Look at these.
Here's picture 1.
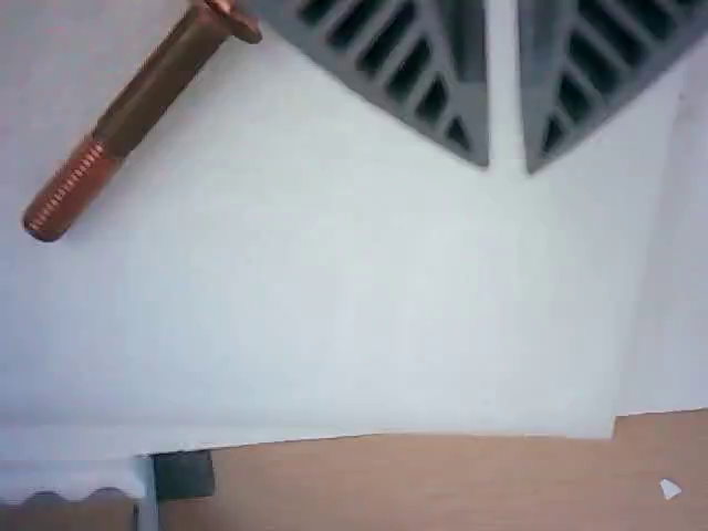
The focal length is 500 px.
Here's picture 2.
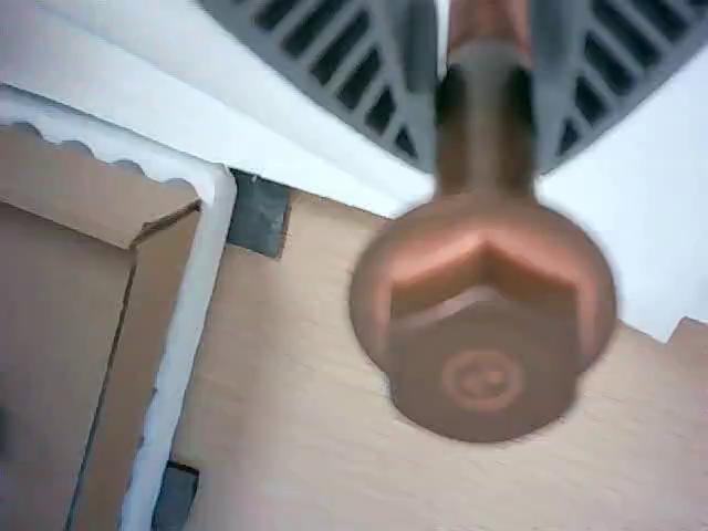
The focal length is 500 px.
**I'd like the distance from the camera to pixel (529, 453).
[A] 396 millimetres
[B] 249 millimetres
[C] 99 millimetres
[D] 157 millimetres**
B

